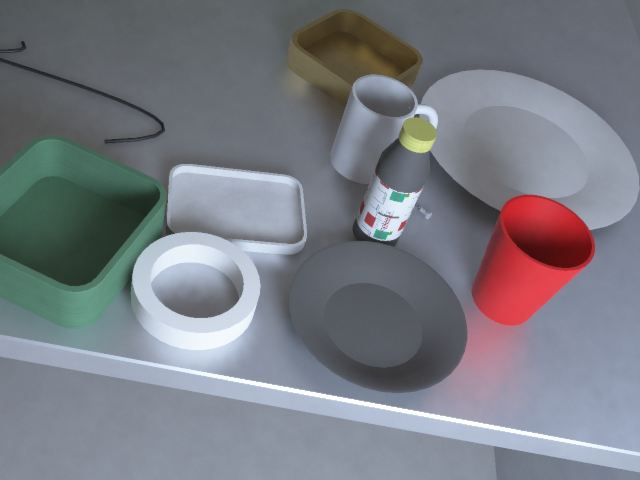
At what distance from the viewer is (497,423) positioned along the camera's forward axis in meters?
0.652

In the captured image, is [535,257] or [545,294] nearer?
[545,294]

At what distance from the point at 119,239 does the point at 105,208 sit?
38 millimetres

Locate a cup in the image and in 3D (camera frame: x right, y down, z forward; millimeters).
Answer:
(521, 277), at (170, 32, 667)

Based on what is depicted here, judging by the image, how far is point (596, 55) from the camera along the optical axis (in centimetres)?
109.0

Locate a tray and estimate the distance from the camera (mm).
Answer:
[72, 229], 676 mm

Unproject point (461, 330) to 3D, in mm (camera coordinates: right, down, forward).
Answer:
(122, 78, 681)

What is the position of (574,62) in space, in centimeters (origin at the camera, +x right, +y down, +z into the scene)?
(34.2, -23.8, 106.4)

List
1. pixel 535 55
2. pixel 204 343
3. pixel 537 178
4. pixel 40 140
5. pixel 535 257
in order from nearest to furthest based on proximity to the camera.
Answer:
pixel 204 343, pixel 40 140, pixel 535 257, pixel 537 178, pixel 535 55

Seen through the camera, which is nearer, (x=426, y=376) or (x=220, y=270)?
(x=426, y=376)

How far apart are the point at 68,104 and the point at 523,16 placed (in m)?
0.655

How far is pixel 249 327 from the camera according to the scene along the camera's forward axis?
25.85 inches

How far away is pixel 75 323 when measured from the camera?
2.007 feet

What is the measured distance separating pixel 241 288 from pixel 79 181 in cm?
18.1

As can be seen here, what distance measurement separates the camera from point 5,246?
2.128 ft

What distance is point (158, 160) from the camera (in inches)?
29.87

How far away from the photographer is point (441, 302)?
70.4 cm

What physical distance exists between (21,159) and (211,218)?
0.169 m

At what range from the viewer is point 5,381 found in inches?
62.01
